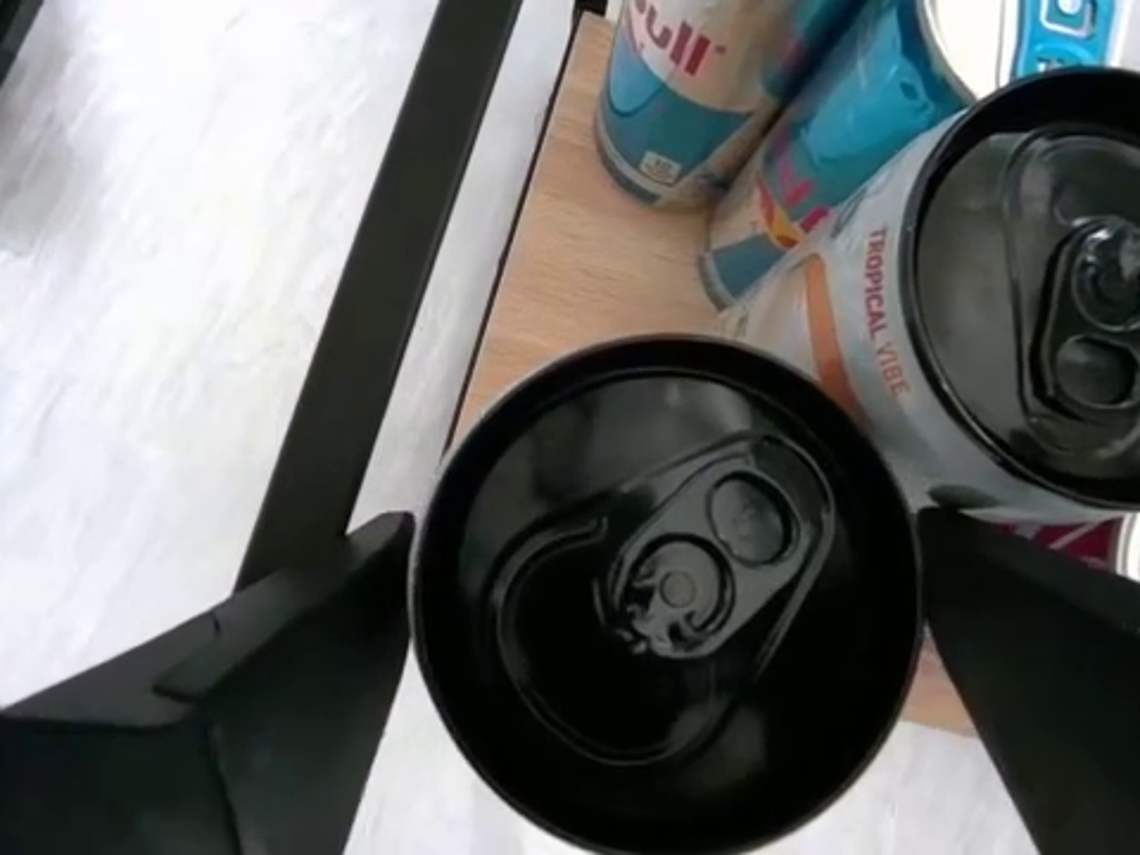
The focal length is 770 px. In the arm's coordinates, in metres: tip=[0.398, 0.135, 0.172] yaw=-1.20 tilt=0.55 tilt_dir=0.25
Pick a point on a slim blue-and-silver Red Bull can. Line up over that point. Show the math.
Slim blue-and-silver Red Bull can: at (713, 58)
Where the gripper would land: (668, 558)
Offset right in the picture ≈ 0.019 m
Offset up in the picture ≈ 0.110 m
Picture right, in the arm's axes = (cos(yaw), sin(yaw)) = (cos(-1.20), sin(-1.20)) = (0.362, -0.932)
Picture up, in the arm's axes = (-sin(yaw), cos(yaw)) = (0.932, 0.362)
Move = offset right × picture right + offset up × picture up = 0.019 × (0.362, -0.932) + 0.110 × (0.932, 0.362) = (0.109, 0.022) m
New position = tip + move = (0.398, 0.135) + (0.109, 0.022) = (0.507, 0.157) m
Distance to move = √(0.109² + 0.022²) = 0.111 m
Lined up already (within 0.02 m)? 0.111 ≥ 0.02, so no
